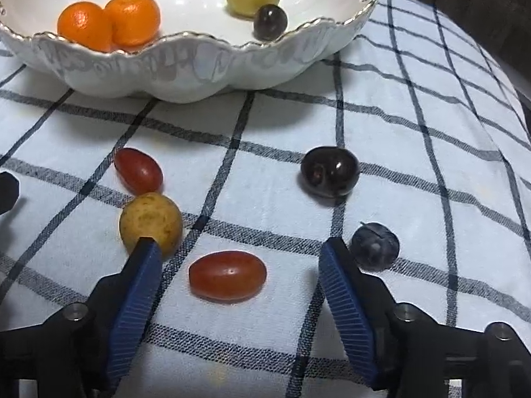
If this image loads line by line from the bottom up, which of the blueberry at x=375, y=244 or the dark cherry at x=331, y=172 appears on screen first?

The blueberry.

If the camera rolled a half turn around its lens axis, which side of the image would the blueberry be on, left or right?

Left.

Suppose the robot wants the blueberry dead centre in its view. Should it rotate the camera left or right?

Right.

